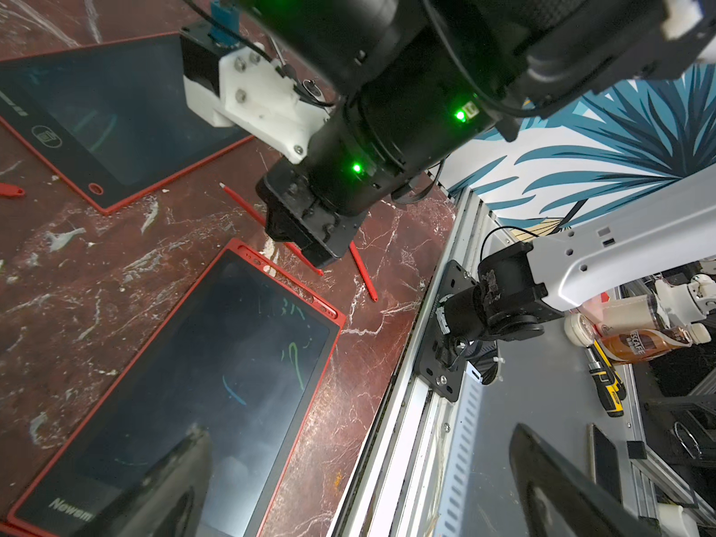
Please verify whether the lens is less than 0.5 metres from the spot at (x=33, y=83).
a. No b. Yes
b. Yes

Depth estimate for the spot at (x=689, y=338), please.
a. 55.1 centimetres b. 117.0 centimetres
a. 55.1 centimetres

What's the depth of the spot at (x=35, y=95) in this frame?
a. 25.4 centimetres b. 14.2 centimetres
a. 25.4 centimetres

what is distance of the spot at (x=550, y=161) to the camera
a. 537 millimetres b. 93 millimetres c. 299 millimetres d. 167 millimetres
a. 537 millimetres

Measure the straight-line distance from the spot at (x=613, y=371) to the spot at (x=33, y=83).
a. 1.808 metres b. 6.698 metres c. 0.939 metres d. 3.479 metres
c. 0.939 metres

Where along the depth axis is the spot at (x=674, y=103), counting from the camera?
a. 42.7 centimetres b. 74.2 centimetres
a. 42.7 centimetres

